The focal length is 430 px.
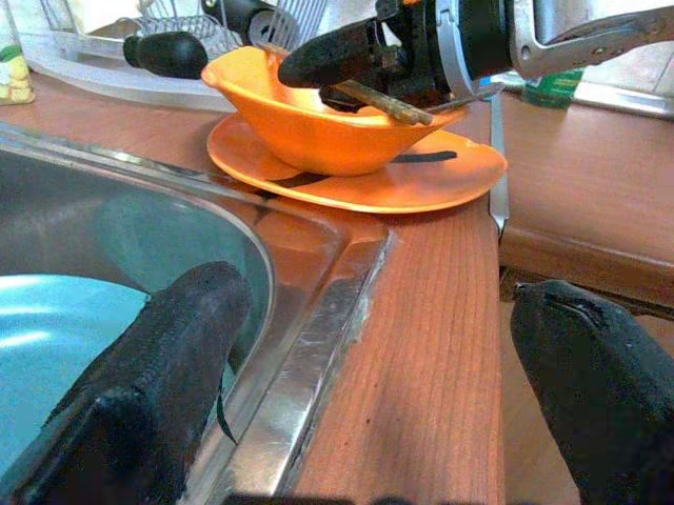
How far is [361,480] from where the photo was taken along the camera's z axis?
0.454ft

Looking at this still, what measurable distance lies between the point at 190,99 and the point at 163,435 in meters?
0.403

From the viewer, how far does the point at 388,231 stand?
25.7 centimetres

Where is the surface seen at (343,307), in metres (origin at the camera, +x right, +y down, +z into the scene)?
(0.001, 0.024, 0.195)

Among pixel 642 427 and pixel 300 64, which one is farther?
pixel 300 64

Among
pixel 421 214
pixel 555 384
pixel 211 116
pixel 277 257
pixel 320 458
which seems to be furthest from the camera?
pixel 211 116

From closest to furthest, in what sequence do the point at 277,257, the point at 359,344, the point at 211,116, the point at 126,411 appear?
the point at 126,411, the point at 359,344, the point at 277,257, the point at 211,116

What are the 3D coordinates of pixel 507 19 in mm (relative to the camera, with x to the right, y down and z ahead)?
(86, -123, 219)

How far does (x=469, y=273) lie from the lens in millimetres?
242

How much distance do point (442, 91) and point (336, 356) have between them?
16.4 centimetres

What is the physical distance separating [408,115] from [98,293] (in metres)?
0.255

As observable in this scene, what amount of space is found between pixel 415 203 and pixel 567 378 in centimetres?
20.4

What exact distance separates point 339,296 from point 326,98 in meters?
0.145

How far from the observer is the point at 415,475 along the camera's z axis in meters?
0.142

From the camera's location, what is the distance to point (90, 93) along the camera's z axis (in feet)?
1.392

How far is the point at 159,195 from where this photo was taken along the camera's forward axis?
27.3 cm

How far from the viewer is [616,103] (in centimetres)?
63.2

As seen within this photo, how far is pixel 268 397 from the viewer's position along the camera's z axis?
15.4 centimetres

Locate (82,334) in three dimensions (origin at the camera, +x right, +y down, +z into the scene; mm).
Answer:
(-181, 55, 296)

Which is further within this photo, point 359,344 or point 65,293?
point 65,293

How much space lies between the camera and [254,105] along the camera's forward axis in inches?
9.63

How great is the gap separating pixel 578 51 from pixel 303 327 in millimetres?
193

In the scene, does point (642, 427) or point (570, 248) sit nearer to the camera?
point (642, 427)
